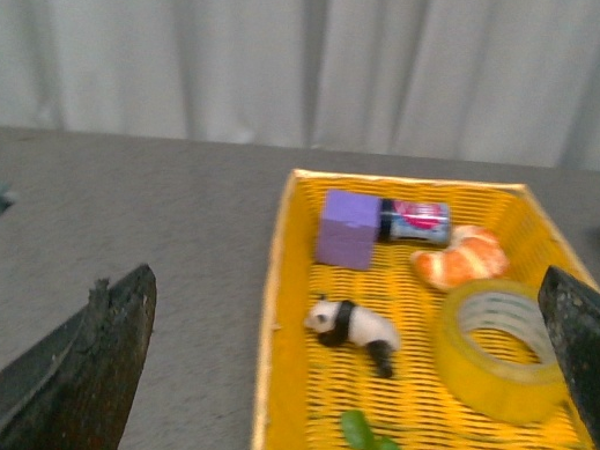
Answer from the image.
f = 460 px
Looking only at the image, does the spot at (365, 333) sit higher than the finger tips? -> No.
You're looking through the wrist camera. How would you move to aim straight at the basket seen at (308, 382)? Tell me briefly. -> 0.3 centimetres to the left and 25.5 centimetres down.
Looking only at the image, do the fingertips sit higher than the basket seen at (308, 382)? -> Yes.
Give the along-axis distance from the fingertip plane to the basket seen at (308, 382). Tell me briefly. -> It's 17.2 centimetres.
